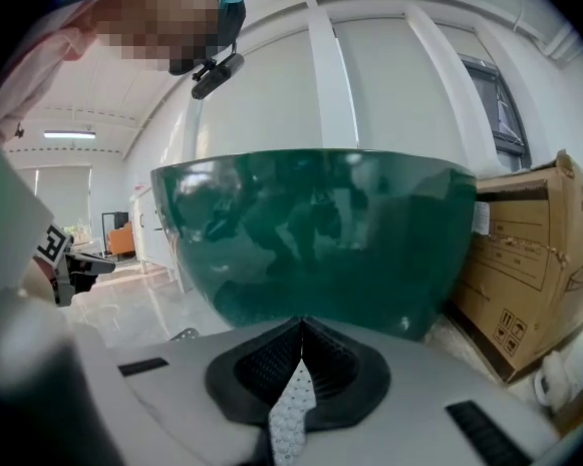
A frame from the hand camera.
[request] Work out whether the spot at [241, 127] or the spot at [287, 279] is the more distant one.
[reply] The spot at [241, 127] is the more distant one.
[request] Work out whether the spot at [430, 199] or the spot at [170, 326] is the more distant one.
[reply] The spot at [170, 326] is the more distant one.
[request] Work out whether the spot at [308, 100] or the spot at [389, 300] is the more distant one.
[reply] The spot at [308, 100] is the more distant one.
